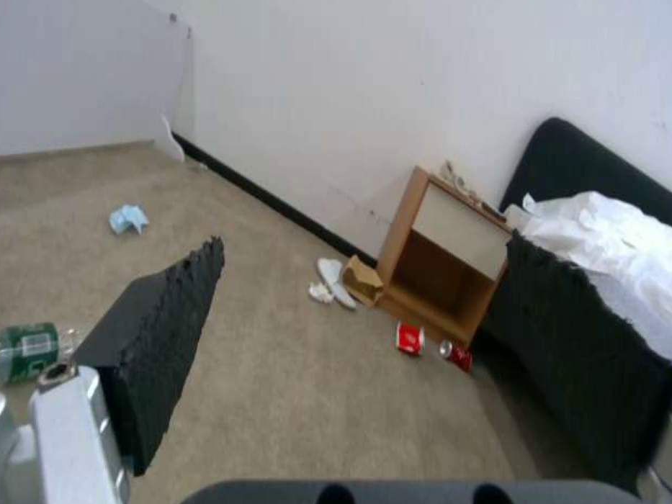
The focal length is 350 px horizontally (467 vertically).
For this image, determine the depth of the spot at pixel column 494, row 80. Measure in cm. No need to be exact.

149 cm

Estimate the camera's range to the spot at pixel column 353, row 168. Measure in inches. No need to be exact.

64 in

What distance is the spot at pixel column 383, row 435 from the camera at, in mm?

829 mm

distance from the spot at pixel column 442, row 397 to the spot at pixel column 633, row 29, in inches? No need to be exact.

54 in

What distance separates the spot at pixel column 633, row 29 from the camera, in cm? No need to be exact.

140 cm

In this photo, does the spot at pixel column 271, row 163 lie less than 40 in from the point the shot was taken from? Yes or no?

no

